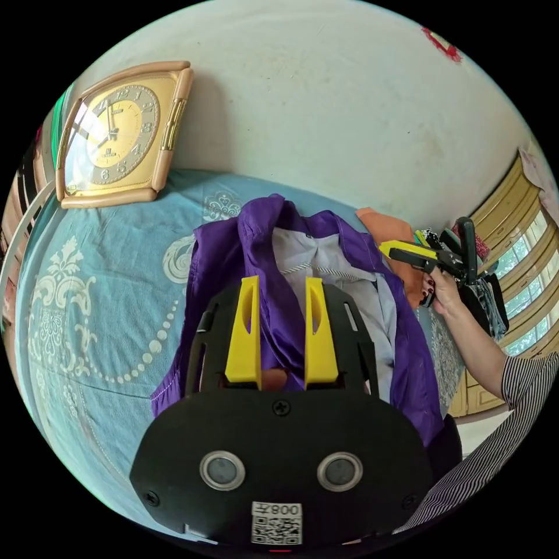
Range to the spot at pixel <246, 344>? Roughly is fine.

7 cm

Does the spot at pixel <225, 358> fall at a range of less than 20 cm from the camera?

yes

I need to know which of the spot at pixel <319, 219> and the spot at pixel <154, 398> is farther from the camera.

the spot at pixel <319, 219>

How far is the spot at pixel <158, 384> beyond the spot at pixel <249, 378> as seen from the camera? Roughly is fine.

11 cm

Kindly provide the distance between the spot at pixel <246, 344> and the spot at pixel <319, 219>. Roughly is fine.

44 cm

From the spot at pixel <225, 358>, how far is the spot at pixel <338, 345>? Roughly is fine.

5 cm

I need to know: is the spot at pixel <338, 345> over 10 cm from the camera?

no

